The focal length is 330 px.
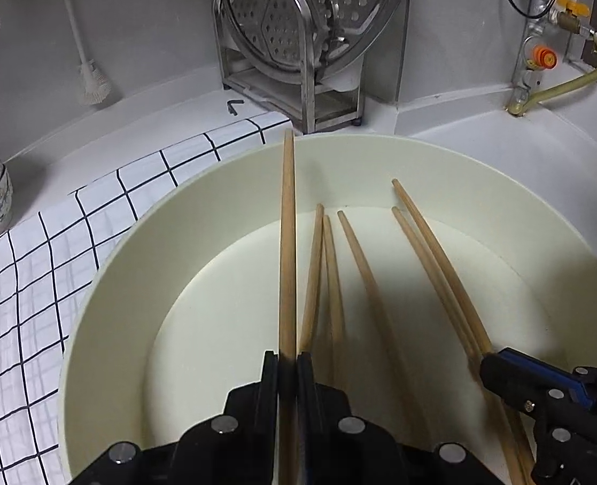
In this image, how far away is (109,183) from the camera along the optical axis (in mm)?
274

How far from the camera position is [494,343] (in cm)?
16.6

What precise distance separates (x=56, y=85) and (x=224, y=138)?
0.903 feet

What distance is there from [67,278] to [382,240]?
25.7cm

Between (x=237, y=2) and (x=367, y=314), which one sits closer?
(x=367, y=314)

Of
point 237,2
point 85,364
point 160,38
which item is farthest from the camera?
point 160,38

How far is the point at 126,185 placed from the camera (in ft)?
0.914

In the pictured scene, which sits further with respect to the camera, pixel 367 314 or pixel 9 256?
pixel 9 256

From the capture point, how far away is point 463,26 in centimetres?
29.7

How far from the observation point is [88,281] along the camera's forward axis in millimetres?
229

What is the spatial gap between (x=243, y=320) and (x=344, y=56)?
237mm

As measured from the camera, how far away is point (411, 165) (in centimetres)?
21.2

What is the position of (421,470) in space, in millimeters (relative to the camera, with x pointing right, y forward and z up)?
(31, 61, -54)

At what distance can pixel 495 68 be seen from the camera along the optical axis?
389 millimetres

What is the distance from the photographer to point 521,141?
1.243ft

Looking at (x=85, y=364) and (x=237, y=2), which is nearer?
(x=85, y=364)

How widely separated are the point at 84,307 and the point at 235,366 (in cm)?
8.4

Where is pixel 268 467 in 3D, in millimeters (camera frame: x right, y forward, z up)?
(-7, 63, -52)

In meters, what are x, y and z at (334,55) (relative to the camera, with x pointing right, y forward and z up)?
(0.034, 0.269, 0.175)

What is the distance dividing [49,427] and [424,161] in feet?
1.042

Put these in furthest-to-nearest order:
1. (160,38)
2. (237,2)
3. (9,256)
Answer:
(160,38) → (237,2) → (9,256)

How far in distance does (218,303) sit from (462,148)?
32.8 cm

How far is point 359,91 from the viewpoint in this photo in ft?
1.107
